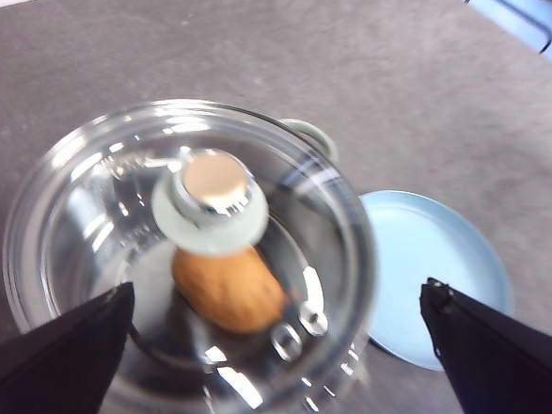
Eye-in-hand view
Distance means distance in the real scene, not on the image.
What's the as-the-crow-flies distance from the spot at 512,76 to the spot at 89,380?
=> around 83.8 centimeters
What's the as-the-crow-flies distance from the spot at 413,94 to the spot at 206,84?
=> around 31.7 centimeters
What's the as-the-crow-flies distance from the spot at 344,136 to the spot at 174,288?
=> around 31.6 centimeters
